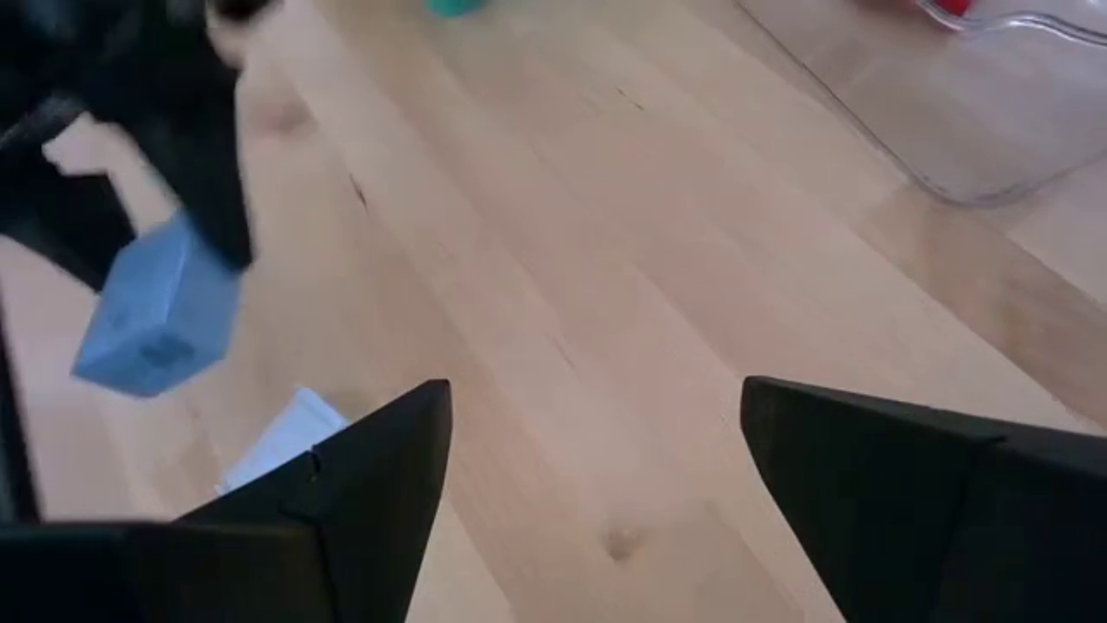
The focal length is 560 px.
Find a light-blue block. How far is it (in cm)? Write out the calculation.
Position in the image: (166, 308)
Edge pixels: (136, 395), (196, 234)
Size in the image = sqrt((196 - 136)^2 + (395 - 234)^2) = 172 px
Actual size ≈ 6.4 cm
Distance from the camera = focal length * actual size / size in the image = 560 * 6.4 / 172 = 20.8 cm
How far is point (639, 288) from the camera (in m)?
0.286
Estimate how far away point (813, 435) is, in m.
0.083
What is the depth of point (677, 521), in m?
0.239
